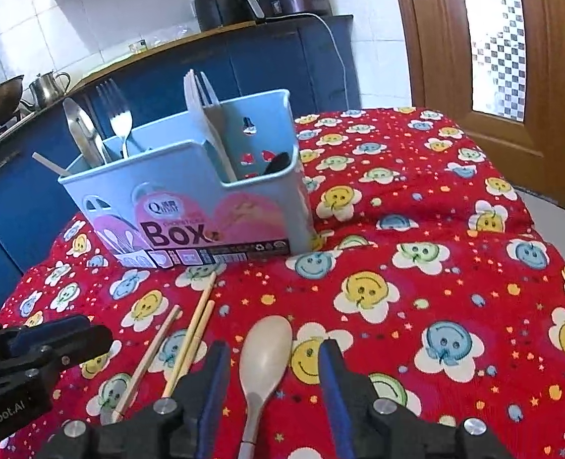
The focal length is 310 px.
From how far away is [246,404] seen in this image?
0.140 metres

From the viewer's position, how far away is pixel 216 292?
0.214 meters

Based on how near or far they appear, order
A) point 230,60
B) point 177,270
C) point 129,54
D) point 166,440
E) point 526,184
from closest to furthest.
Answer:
point 166,440 < point 177,270 < point 230,60 < point 129,54 < point 526,184

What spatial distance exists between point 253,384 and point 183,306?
89 millimetres

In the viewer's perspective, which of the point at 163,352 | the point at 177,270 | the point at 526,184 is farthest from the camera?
the point at 526,184

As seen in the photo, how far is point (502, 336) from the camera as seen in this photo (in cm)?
13.3

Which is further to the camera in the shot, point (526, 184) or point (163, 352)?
point (526, 184)

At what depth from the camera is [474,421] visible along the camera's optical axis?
0.061 metres

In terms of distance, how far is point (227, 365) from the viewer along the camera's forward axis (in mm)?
104

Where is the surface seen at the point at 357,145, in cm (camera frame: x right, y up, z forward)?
(9.1, 10.4, 36.0)

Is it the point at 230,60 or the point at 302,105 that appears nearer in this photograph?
the point at 230,60

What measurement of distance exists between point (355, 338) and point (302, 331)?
0.102 feet

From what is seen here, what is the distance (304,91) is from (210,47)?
1.606 feet

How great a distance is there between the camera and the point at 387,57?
1.284m

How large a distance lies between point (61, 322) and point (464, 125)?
5.132 feet

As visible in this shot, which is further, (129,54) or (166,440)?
(129,54)

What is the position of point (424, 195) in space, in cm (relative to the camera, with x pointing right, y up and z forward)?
(12.5, 3.2, 25.3)

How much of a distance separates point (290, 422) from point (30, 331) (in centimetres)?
16.0

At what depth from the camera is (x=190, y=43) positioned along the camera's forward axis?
780 millimetres

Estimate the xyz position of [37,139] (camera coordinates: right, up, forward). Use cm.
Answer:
(-58.0, 24.1, 55.1)

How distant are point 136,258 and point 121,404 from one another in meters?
0.137

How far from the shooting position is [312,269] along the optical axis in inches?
8.21

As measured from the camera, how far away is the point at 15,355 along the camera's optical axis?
11.5 centimetres
